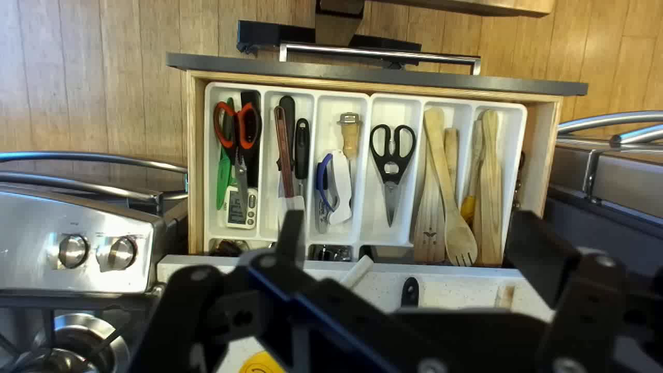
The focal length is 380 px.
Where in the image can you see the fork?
(458, 233)

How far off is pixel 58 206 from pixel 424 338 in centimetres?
67.3

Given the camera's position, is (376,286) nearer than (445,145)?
Yes

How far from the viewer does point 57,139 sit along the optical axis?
1.445 m

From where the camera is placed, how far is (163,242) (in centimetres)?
62.5

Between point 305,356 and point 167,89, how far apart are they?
4.997ft

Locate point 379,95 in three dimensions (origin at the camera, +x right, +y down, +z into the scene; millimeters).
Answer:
(79, -160, 659)

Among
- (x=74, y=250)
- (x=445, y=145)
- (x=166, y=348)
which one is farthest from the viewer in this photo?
(x=445, y=145)

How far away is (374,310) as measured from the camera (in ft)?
0.294

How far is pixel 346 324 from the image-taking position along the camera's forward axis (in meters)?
0.084

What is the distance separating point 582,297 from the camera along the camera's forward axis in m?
0.094

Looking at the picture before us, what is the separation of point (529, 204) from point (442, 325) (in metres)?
0.679

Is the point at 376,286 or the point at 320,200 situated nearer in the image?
the point at 376,286

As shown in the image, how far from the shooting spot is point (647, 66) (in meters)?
1.492

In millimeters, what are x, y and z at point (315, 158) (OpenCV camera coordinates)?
(-35, -54, 707)

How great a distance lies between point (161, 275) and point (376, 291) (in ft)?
1.133

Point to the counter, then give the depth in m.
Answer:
[456,290], 0.598 m

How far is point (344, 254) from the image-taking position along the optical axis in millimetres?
737

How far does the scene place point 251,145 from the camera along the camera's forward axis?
68.3 cm
